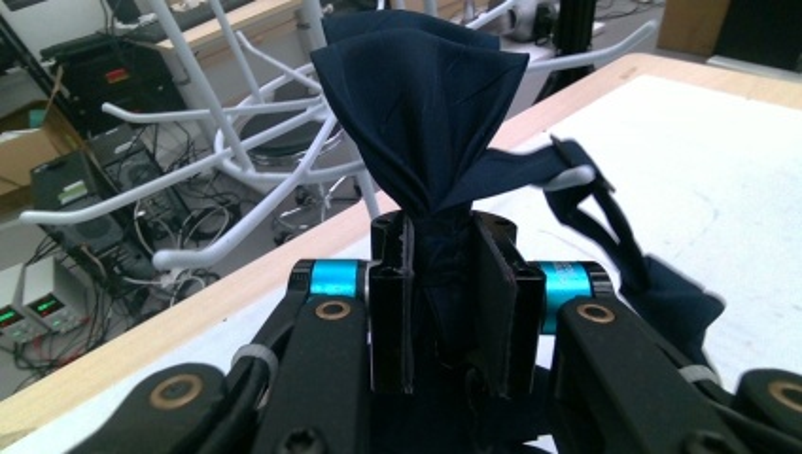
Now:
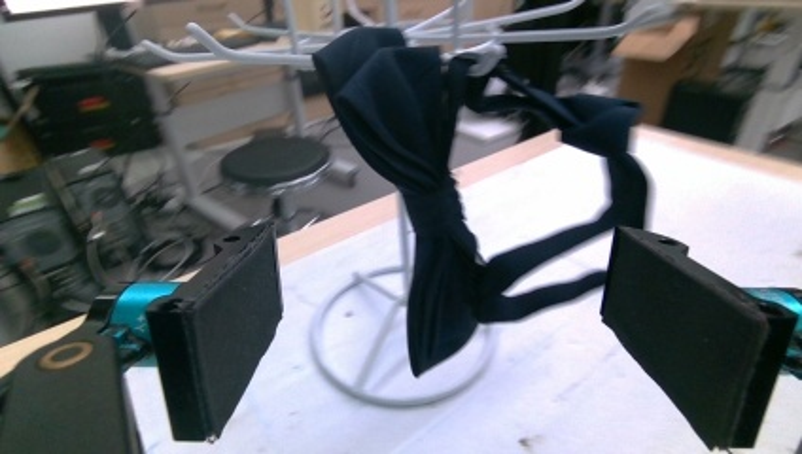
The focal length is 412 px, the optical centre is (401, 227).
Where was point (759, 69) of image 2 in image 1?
out of view
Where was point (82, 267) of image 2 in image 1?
[132, 244]
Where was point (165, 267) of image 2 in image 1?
[208, 235]
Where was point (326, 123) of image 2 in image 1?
hidden
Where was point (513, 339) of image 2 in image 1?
hidden
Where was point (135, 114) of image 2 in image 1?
[157, 82]
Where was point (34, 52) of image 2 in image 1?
[53, 28]
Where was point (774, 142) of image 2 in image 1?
out of view
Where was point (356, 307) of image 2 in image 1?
hidden
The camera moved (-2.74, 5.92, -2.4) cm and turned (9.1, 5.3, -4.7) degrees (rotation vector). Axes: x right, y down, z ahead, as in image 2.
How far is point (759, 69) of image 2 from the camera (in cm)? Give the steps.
Same point in image 1: out of view, so can't triangulate
Depth ≈ 295.6 cm
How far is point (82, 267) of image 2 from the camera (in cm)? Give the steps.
Same point in image 1: (132, 244)
Lens distortion: small
Without the rotation = (132, 244) rotated by (-9.1, -5.3, 4.7) degrees = (66, 288)
Disparity in y = 288 - 267 = 21 px
Pixels from centre = 288 - 227 = 61 px
Depth = (focal length · move down - pixels from centre · move ahead) / disparity = (412 · 5.92 - 61 · (-2.4)) / 21 = (2439.04 - (-146.4)) / 21 = 2585.44 / 21 = 123.1 cm
